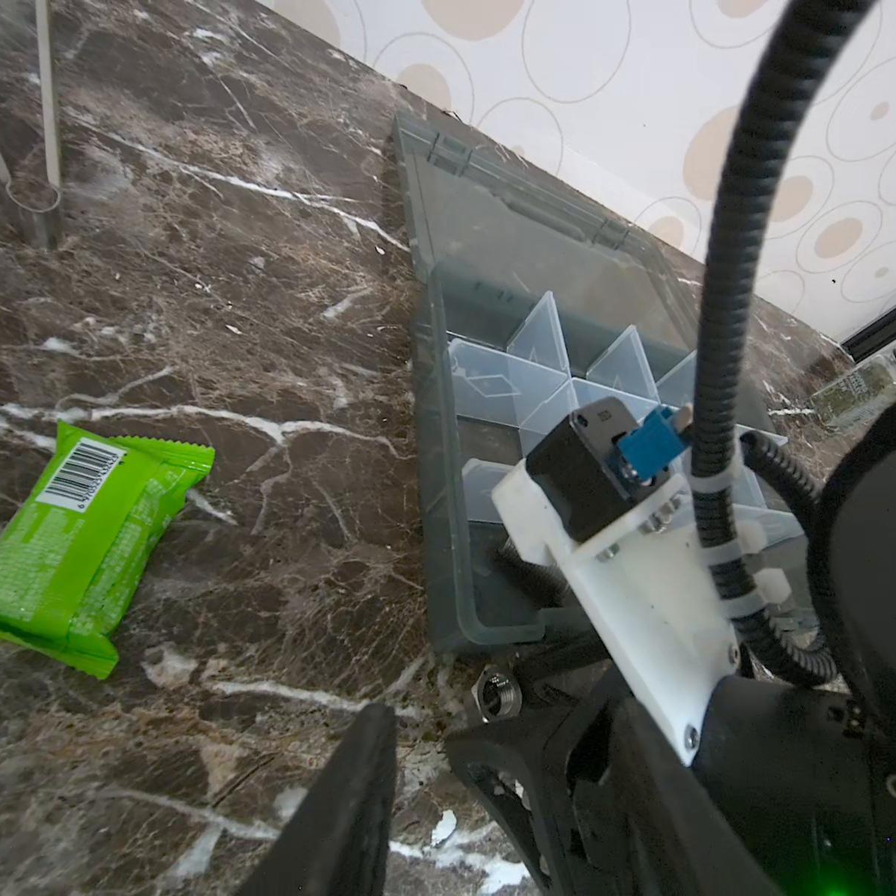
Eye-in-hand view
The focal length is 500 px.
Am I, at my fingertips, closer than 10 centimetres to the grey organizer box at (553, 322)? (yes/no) No.
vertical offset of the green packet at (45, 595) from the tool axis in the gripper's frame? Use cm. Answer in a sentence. It's 2.0 centimetres down.
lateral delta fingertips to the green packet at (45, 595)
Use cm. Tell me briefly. For the green packet at (45, 595): 13.9 centimetres left.
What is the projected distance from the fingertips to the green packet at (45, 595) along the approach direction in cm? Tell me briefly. 6.0 centimetres in the pointing direction.
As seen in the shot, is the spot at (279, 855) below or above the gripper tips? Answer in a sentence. In the shot, the spot at (279, 855) is below the gripper tips.
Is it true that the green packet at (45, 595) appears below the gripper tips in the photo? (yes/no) No.
